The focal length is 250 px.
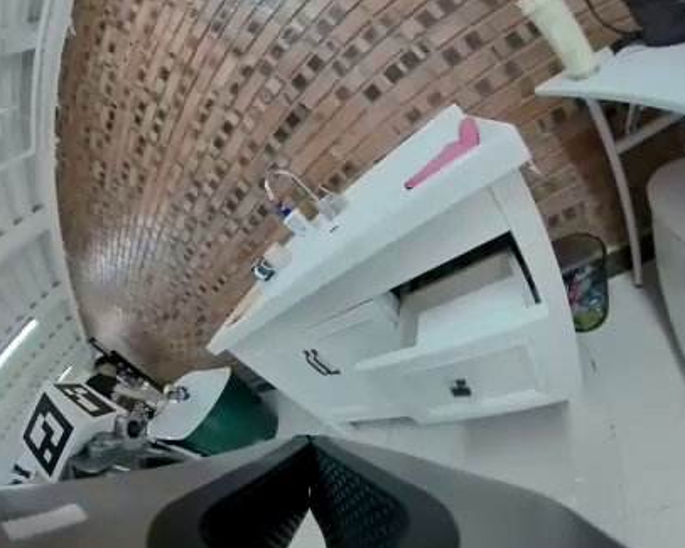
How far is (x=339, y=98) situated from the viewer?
745 mm

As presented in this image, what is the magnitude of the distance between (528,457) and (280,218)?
1211mm

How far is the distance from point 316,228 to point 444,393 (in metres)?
0.75

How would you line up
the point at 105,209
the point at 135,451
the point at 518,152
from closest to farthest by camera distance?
the point at 135,451
the point at 518,152
the point at 105,209

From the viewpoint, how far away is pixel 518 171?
0.33 m

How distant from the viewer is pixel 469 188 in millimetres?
341

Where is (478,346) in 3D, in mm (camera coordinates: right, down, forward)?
(185, 93, 316)

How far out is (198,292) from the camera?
1.44m

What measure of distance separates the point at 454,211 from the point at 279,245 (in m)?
0.80

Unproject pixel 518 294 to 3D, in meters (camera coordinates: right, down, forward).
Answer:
(0.339, 0.029, 0.444)

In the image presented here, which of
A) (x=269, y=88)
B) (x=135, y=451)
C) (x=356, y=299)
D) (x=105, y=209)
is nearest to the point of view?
(x=135, y=451)

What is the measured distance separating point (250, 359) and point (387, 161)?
81.8 cm

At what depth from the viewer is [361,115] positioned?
76.3 centimetres

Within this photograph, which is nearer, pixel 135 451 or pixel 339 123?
pixel 135 451

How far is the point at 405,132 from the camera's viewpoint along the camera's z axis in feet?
2.51

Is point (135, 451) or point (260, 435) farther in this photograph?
point (260, 435)

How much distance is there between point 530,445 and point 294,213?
1110 millimetres

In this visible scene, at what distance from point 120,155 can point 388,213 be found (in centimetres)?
141.0

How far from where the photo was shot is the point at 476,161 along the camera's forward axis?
0.32m

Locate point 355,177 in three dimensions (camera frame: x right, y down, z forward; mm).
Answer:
(47, -337, 886)

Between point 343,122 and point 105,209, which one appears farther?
point 105,209

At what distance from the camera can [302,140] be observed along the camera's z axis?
2.776 ft

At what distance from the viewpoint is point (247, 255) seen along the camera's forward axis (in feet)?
3.88
